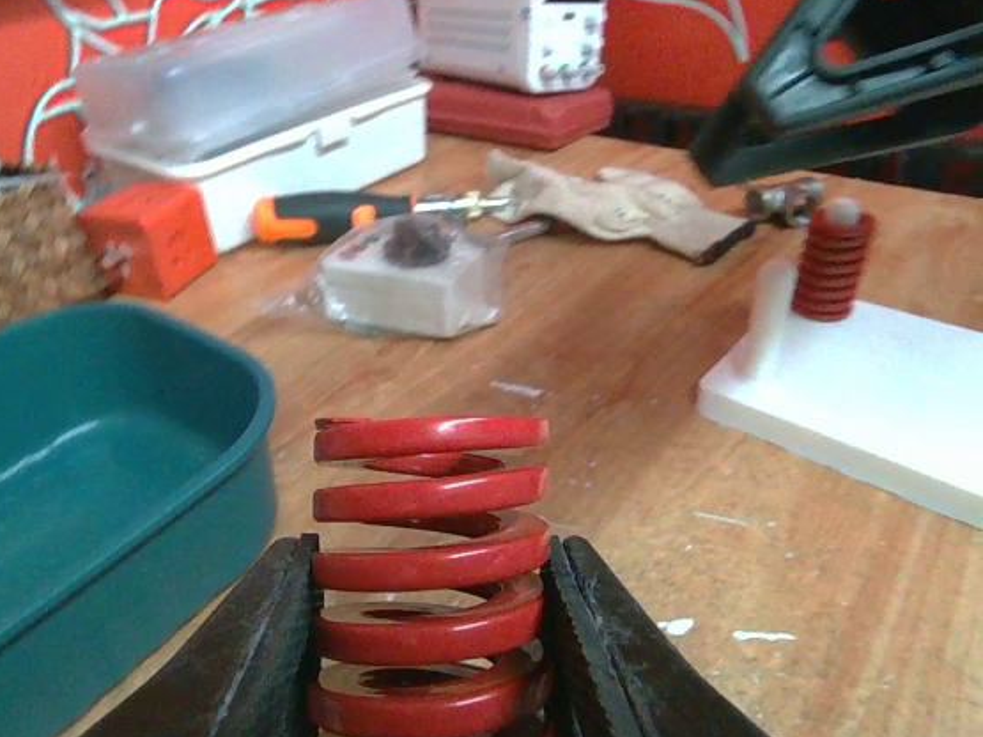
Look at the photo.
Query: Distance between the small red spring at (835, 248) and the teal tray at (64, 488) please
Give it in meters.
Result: ~0.378 meters
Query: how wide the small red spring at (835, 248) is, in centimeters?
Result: Looks like 2.9 centimeters.
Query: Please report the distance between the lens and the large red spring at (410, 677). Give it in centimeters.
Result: About 7.5 centimeters from the camera.
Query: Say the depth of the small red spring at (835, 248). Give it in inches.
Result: Approximately 13.1 inches.
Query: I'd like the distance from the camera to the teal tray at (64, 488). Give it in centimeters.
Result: Estimated at 30.8 centimeters.
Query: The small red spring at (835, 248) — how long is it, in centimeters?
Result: About 5.7 centimeters.
